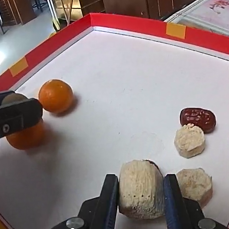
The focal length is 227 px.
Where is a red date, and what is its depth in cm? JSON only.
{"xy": [198, 118], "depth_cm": 16.1}
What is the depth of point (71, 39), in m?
0.280
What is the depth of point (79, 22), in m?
0.282
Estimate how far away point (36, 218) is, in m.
0.135
